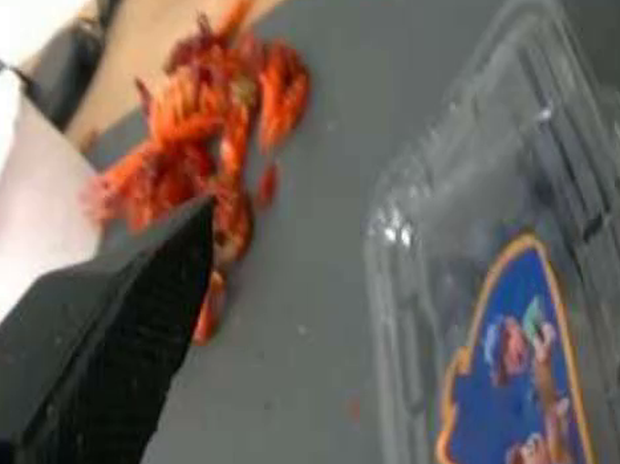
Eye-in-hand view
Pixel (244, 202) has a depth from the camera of 16 inches.
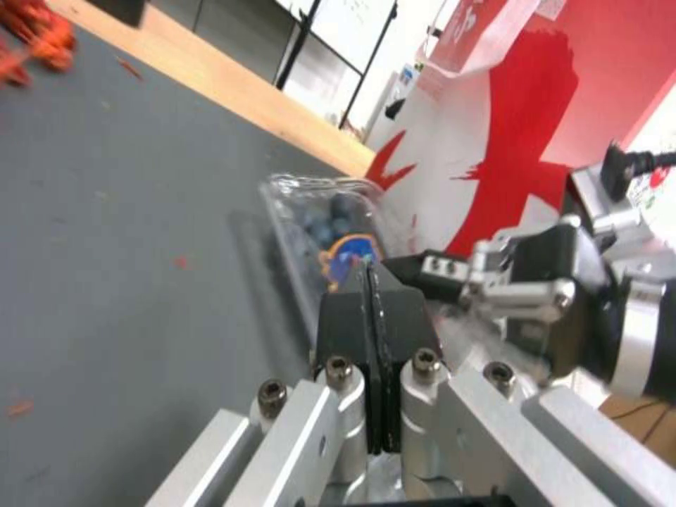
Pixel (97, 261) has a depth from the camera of 6 inches.
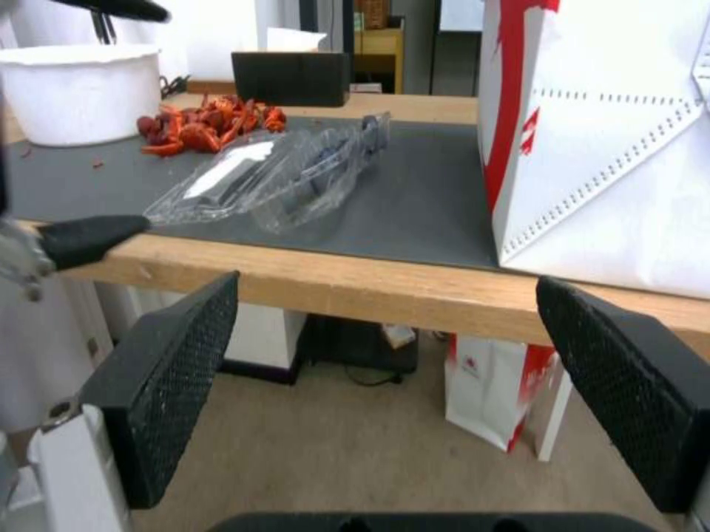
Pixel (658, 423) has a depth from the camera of 3 inches.
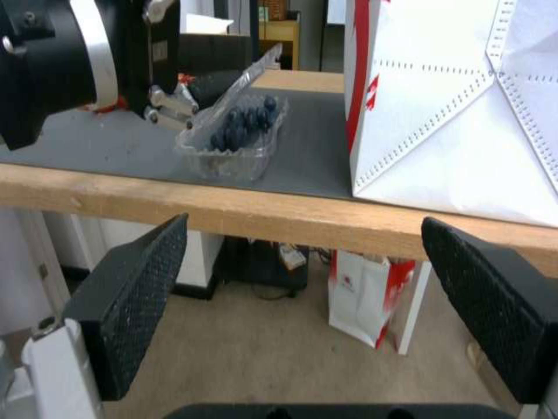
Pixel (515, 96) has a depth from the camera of 9 inches.
